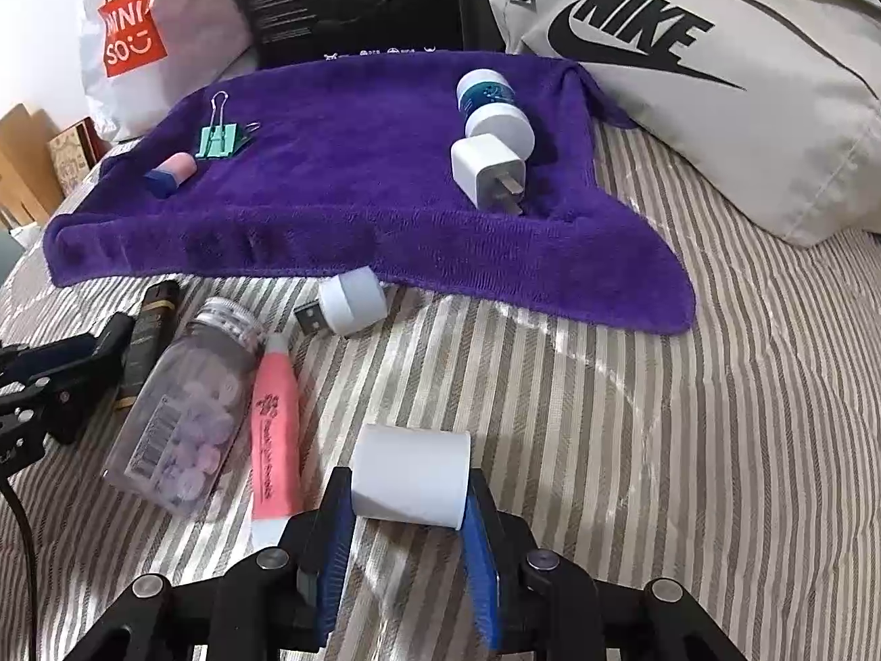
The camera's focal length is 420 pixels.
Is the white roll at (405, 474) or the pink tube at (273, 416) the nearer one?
the white roll
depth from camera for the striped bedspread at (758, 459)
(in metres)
0.114 m
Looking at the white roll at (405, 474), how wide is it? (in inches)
1.2 in
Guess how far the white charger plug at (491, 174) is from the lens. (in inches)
6.6 in
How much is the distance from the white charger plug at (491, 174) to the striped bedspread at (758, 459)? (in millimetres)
163 mm
